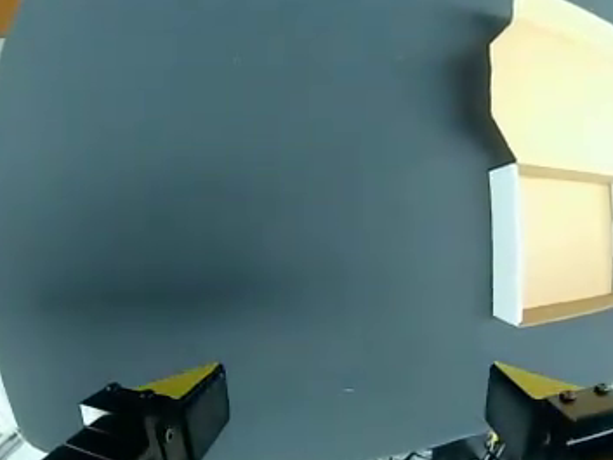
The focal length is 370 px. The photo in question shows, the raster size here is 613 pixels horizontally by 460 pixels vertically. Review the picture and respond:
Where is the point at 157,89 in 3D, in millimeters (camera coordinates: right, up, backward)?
(-135, 124, -288)

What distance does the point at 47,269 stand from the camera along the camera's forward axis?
0.276m

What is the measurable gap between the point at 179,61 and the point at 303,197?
0.169m

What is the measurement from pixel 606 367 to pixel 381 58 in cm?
46.4

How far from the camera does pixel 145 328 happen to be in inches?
11.17

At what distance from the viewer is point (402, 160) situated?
30.6 centimetres

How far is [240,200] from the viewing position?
29.3 centimetres

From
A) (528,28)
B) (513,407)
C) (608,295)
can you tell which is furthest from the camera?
(608,295)

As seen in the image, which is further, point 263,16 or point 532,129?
point 263,16

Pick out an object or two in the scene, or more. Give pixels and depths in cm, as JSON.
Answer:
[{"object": "box", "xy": [565, 242], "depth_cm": 31.9}]

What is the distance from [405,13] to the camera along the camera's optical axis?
309 millimetres

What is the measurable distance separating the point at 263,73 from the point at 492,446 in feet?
4.415

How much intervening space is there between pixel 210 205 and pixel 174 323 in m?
0.103

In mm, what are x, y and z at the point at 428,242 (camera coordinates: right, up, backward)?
(106, -10, -307)

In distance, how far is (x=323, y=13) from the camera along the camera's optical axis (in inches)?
11.91

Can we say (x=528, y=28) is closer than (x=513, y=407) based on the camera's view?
No

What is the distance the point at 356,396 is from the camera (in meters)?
0.299

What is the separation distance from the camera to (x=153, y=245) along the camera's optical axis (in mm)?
286
